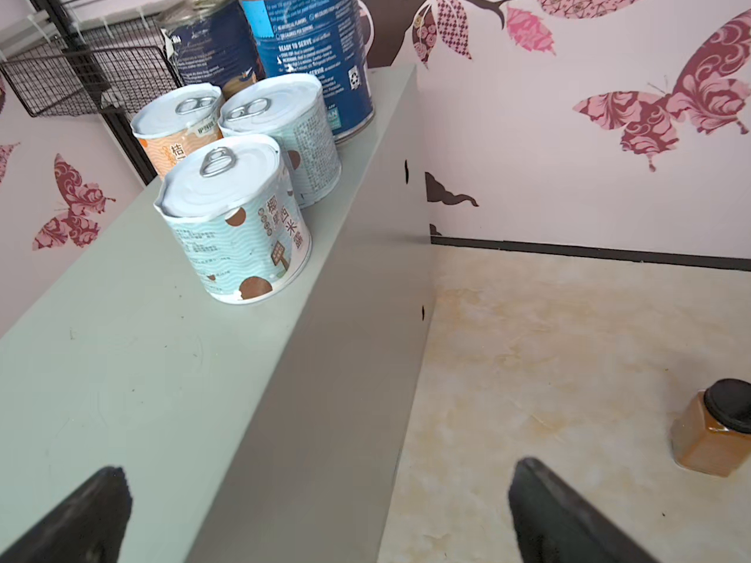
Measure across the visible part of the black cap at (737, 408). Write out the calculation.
Actual span ~ 4.3 cm
Opposite edges: (728, 428), (750, 384)
Span in pixels = sqrt((750 - 728)**2 + (428 - 384)**2) = 49 px
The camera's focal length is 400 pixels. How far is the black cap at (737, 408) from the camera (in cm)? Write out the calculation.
Distance from the camera = focal length * actual span / span in pixels = 400 * 4.3 / 49 = 35.1 cm
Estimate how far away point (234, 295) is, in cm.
22.7
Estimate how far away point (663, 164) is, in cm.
54.1
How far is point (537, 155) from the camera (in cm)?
59.7
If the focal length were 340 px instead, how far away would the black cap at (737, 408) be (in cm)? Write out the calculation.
Distance from the camera = focal length * actual span / span in pixels = 340 * 4.3 / 49 = 29.8 cm
